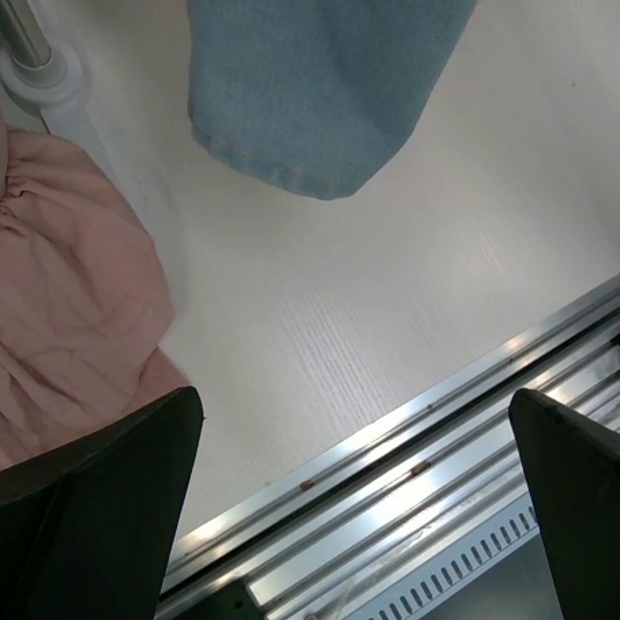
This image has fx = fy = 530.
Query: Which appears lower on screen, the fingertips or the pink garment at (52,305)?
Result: The fingertips.
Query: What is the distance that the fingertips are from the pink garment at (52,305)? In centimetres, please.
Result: About 24 centimetres.
